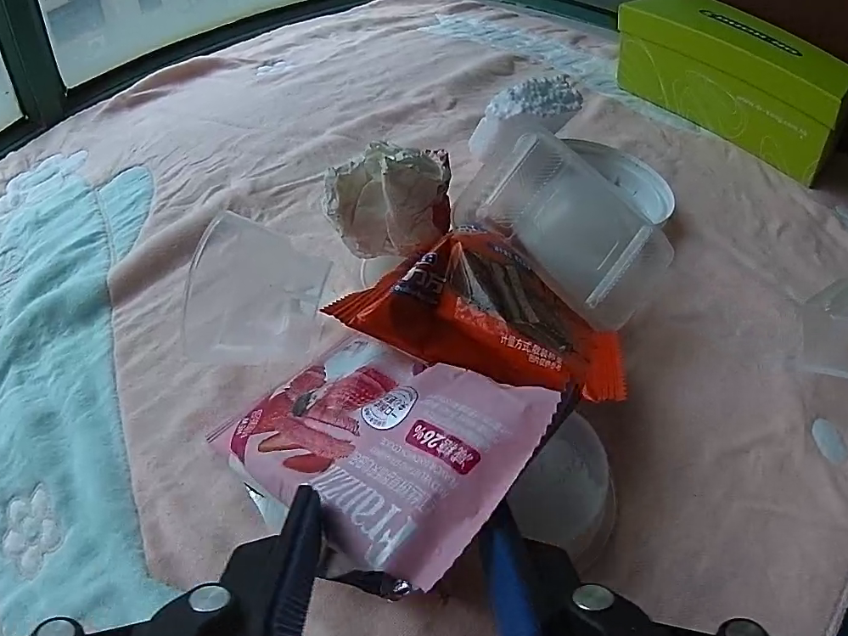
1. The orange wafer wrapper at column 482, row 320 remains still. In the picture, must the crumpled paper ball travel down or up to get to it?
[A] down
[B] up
[A] down
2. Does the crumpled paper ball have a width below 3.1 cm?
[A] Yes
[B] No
[B] No
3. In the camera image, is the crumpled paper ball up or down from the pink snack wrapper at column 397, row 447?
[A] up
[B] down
[A] up
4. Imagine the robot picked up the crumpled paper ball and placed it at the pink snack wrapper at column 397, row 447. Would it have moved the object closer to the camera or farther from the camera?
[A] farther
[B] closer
[B] closer
